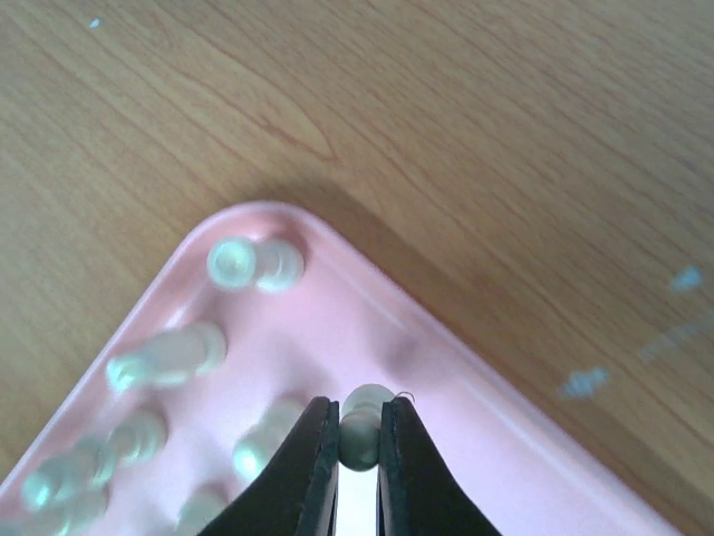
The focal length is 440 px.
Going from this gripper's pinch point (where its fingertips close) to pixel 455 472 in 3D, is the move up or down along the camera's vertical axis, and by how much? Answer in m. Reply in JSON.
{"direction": "down", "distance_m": 0.027}

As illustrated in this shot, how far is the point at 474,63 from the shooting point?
12.9cm

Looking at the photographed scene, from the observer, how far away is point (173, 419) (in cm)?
15.0

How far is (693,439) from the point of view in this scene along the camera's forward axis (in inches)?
4.53

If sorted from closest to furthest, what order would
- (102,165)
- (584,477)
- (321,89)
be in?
(584,477) → (321,89) → (102,165)

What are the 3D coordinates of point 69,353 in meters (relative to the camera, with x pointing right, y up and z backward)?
(-0.109, -0.033, -0.164)

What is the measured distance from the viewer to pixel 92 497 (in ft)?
0.498

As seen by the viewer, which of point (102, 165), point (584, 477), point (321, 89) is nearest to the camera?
point (584, 477)

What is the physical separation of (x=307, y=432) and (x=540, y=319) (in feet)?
0.258

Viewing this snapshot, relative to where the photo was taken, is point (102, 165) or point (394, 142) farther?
point (102, 165)

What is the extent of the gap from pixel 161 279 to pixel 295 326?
0.146ft

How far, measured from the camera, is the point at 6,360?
17.1cm

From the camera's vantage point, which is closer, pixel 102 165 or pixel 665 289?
pixel 665 289

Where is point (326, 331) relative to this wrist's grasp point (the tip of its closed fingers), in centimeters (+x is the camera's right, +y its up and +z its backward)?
(-1.1, 1.4, -4.2)

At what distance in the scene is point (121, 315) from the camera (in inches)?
6.23

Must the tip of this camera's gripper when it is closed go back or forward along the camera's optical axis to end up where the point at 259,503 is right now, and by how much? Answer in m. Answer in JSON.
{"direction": "back", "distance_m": 0.039}

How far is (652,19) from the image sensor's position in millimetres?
118

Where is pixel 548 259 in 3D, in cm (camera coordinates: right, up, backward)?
(5.4, 0.2, -12.4)

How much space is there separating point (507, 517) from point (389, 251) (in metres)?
0.084

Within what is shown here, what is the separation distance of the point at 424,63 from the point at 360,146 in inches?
1.24

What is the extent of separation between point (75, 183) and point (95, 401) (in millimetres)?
81

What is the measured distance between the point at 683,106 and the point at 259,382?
0.146 m

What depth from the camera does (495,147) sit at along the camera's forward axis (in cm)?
12.7

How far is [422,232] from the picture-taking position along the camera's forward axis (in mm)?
132

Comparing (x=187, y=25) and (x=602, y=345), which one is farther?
(x=187, y=25)

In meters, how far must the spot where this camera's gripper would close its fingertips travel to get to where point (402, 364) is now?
0.038

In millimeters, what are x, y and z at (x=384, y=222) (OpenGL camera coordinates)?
(8, 14, -135)
